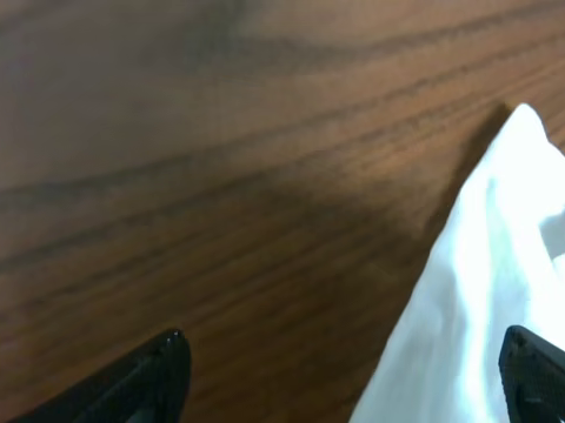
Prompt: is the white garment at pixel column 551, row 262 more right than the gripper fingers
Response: yes

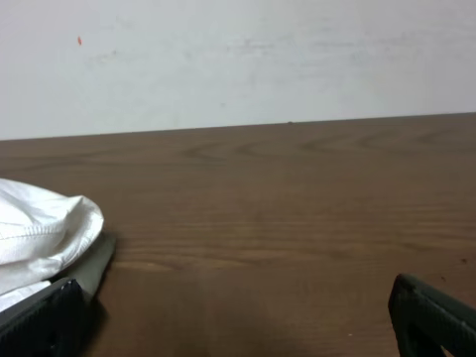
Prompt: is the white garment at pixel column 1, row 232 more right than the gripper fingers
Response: no

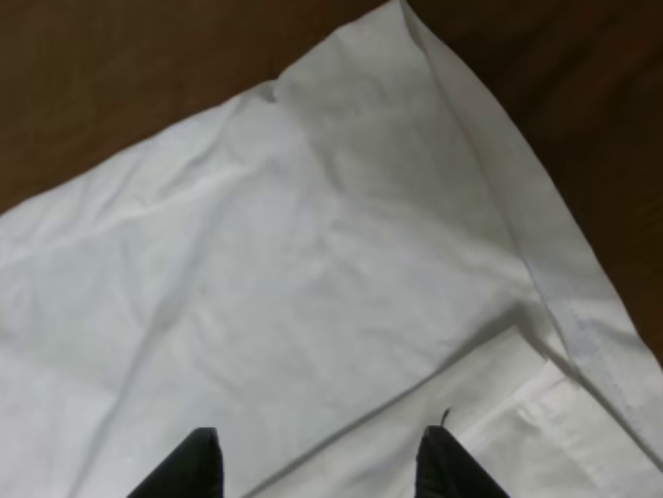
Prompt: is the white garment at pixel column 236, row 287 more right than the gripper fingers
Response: no

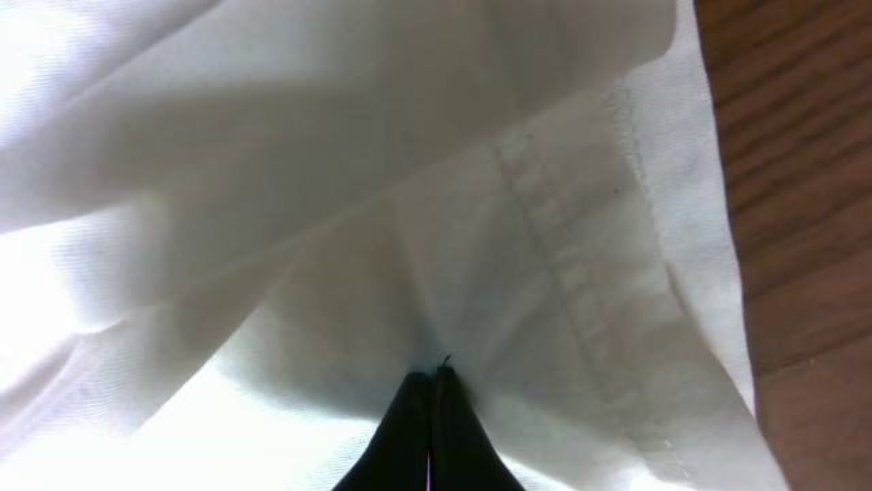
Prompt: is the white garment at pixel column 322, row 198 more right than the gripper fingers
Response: no

